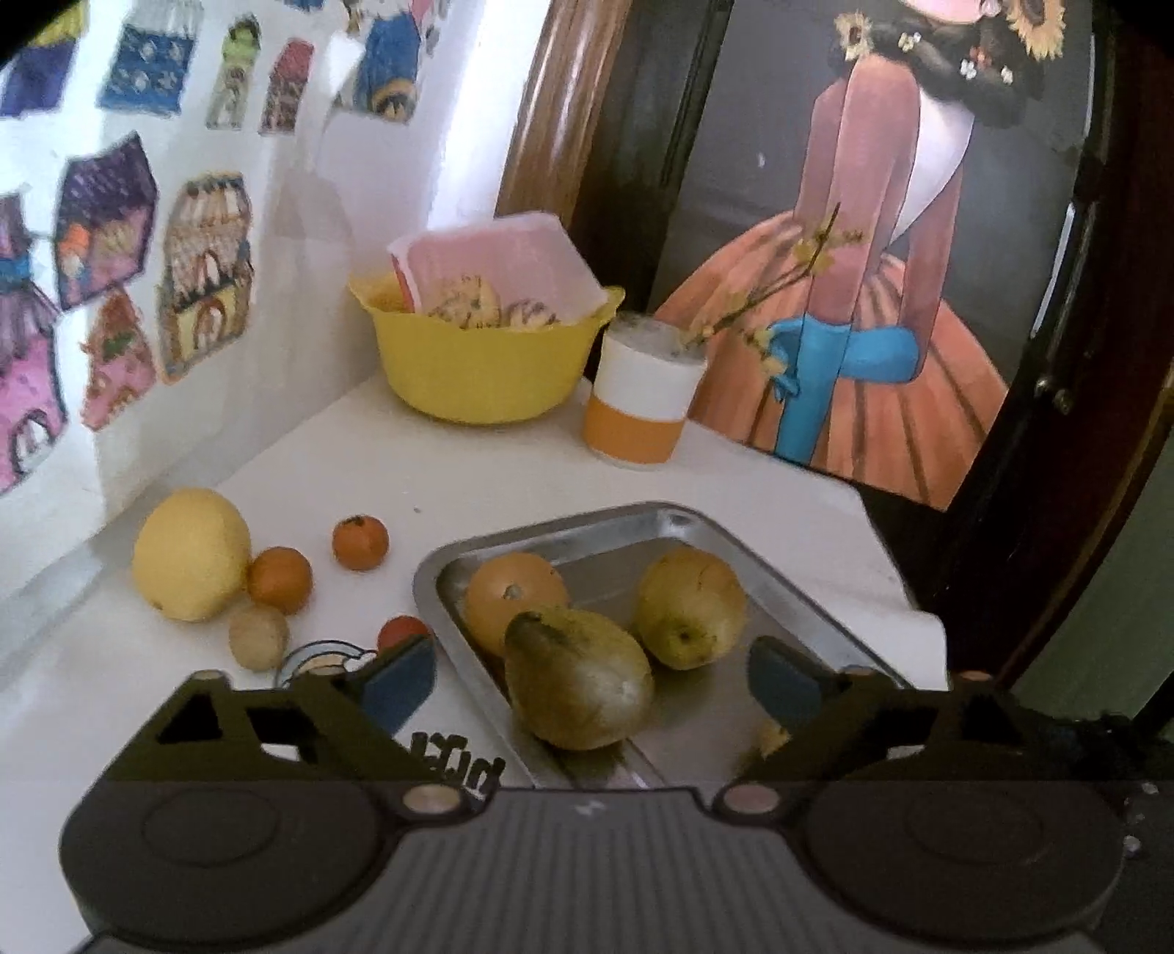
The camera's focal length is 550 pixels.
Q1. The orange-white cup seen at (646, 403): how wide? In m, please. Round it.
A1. Around 0.08 meters across.

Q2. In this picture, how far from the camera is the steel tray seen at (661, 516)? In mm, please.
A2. The depth is 351 millimeters.

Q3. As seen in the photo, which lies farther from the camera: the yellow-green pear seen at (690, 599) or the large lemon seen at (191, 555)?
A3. The yellow-green pear lies farther out.

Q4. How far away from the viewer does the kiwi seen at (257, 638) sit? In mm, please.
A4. About 182 millimeters from the camera.

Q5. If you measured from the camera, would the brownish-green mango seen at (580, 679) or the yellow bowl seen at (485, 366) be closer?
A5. The brownish-green mango, it seems.

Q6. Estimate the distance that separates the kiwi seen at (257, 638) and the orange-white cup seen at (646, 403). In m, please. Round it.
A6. Roughly 0.30 meters in a straight line.

